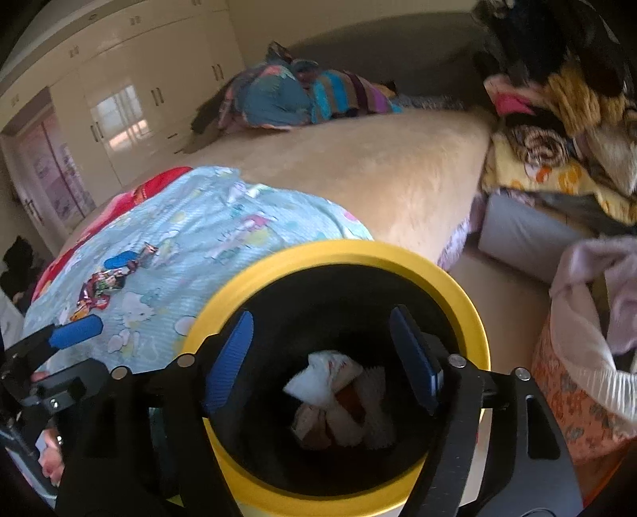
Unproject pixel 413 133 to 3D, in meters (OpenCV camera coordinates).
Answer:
(0.290, -0.364, 0.643)

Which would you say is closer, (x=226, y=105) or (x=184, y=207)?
(x=184, y=207)

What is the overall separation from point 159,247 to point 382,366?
47.7 cm

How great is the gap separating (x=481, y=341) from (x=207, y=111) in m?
1.863

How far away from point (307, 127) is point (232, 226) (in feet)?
2.685

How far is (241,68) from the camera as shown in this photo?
7.878 ft

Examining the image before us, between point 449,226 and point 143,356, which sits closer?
point 143,356

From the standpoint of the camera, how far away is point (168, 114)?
6.940ft

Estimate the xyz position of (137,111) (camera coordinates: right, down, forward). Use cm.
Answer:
(-202.7, -158.6, 183.6)

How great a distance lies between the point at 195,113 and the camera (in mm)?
2326

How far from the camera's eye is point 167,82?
1.901 metres

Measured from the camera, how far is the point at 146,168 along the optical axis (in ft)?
7.248

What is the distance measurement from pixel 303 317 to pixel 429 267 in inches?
6.80

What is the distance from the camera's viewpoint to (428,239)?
0.525 m

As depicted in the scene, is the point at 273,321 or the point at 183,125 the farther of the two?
the point at 183,125

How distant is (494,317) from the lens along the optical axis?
0.607 metres

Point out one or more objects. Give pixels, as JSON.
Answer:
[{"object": "lilac cloth", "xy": [622, 305]}]

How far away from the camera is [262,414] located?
0.270 metres
